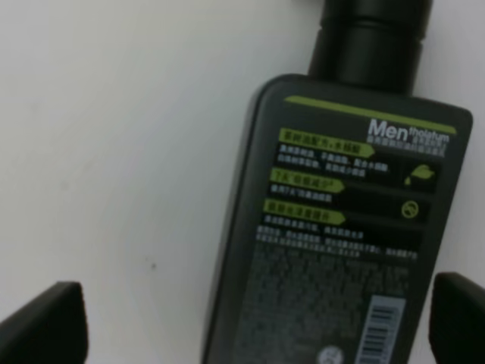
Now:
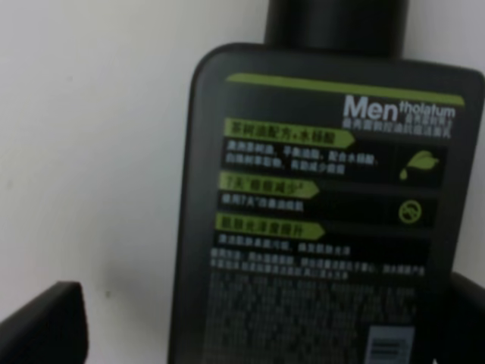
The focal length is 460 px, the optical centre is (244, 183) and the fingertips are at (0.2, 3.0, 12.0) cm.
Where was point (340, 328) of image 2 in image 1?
[349, 295]
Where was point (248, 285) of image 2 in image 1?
[283, 256]
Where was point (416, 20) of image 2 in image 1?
[424, 68]
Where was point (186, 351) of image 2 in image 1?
[229, 305]
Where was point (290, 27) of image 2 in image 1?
[332, 66]
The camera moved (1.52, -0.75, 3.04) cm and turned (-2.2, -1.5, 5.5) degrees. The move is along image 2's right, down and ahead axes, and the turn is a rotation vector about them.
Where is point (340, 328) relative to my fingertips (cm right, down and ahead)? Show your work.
In image 1: (349, 295)
Lens distortion: small
With the camera's turn undone = (349, 295) rotated by (2.2, 1.5, -5.5) degrees = (370, 266)
Shift in y = 266 - 328 = -62 px
Pixels from centre = 266 - 183 = 83 px
Depth = (focal length * move down - pixels from centre * move ahead) / shift = (460 * (-0.75) - 83 * 3.04) / (-62) = (-345 - 252.32) / (-62) = -597.32 / (-62) = 9.6 cm
Right of the camera = (x - centre x) * depth / focal length = (340 - 244) * 9.6 / 460 = 2.0 cm
Down from the camera = (y - centre y) * depth / focal length = (328 - 183) * 9.6 / 460 = 3.0 cm
Offset = (right, down, depth) - fingertips = (2.0, 3.0, 9.6) - (0.2, 3.0, 12.0) = (1.8, 0.0, -2.4) cm
Between the fingers? yes
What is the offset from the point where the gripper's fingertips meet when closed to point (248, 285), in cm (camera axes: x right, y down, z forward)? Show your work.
In image 1: (283, 256)
Lens distortion: small
With the camera's turn undone = (283, 256) rotated by (2.2, 1.5, -5.5) degrees = (301, 234)
Shift in x = 301 - 248 = 53 px
Pixels from centre = 301 - 244 = 57 px
Depth = (focal length * move right - pixels from centre * move ahead) / shift = (460 * 1.52 - 57 * 3.04) / 53 = (699.2 - 173.28) / 53 = 525.92 / 53 = 9.9 cm
Right of the camera = (x - centre x) * depth / focal length = (248 - 244) * 9.9 / 460 = 0.1 cm
Down from the camera = (y - centre y) * depth / focal length = (285 - 183) * 9.9 / 460 = 2.2 cm
Offset = (right, down, depth) - fingertips = (0.1, 2.2, 9.9) - (0.2, 3.0, 12.0) = (-0.1, -0.8, -2.1) cm
Between the fingers? maybe
